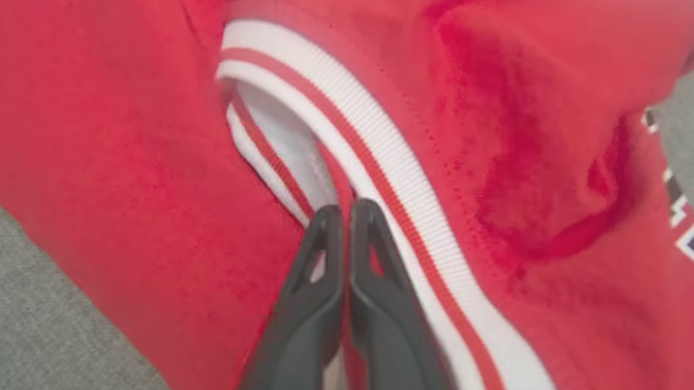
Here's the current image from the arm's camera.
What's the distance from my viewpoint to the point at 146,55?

14 cm

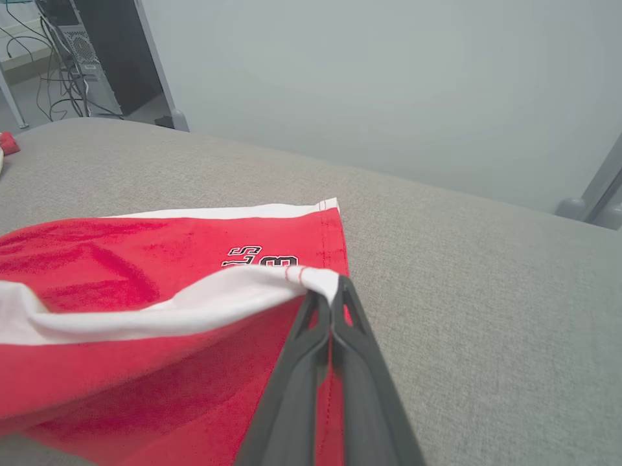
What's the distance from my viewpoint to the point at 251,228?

29 cm

